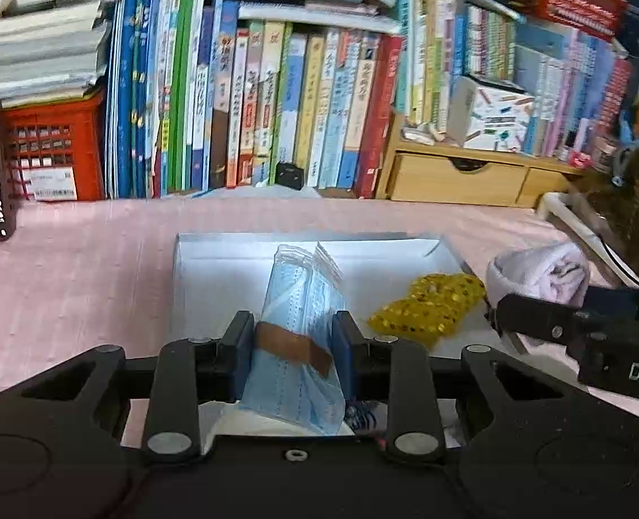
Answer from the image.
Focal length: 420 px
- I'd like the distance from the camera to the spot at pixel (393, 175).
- 566 mm.
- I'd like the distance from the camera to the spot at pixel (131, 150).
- 465 mm.
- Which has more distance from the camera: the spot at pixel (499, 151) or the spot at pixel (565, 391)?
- The spot at pixel (499, 151).
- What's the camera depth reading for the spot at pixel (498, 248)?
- 537 mm.
